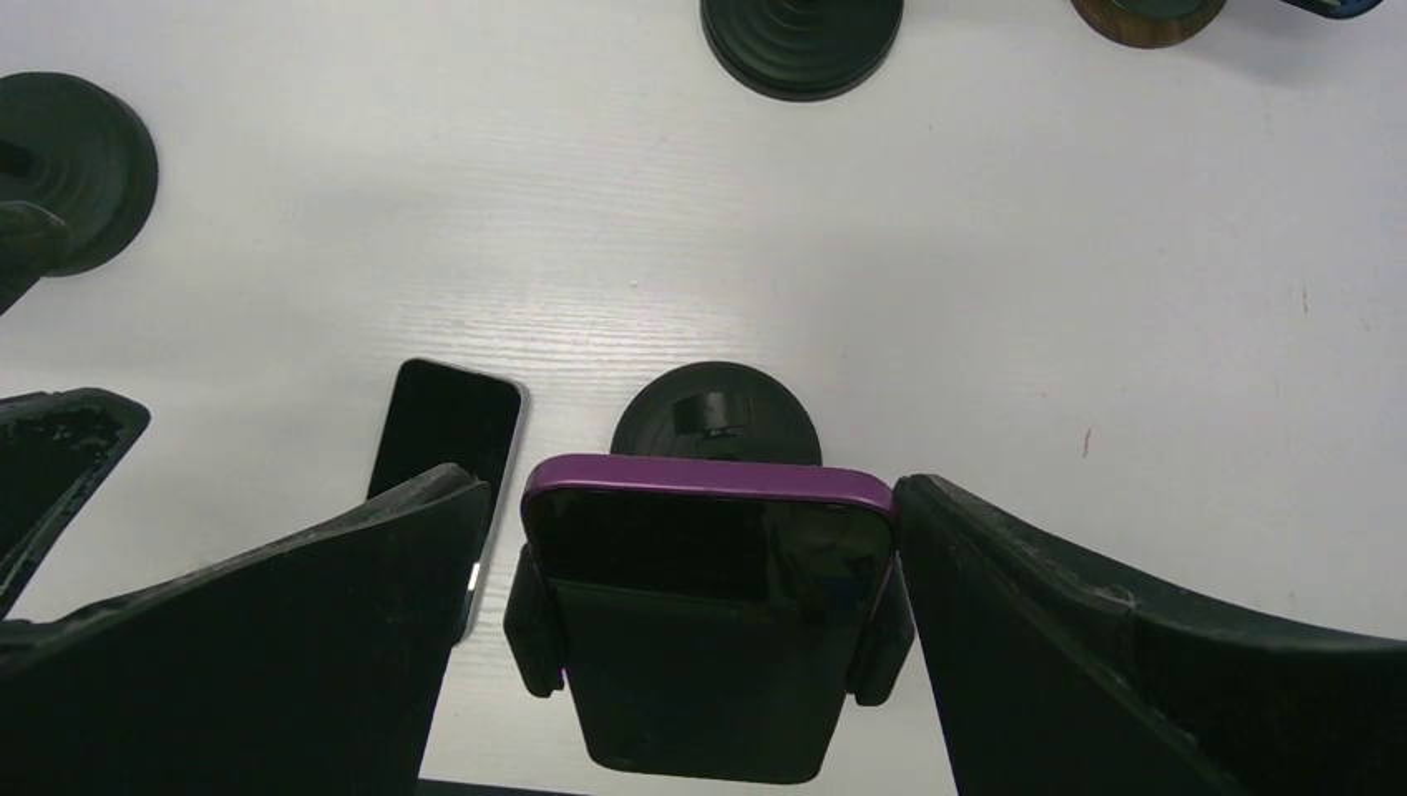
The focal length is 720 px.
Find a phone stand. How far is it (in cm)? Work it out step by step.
Pixel: (798, 48)
Edges: (712, 50), (888, 50)
Size in the image = 888 - 712 = 176 px
Physical size ≈ 9.6 cm
Depth = focal length · physical size / size in the image = 720 · 9.6 / 176 = 39.3 cm
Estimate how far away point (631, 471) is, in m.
0.132
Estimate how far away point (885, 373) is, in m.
0.392
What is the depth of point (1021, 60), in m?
0.401
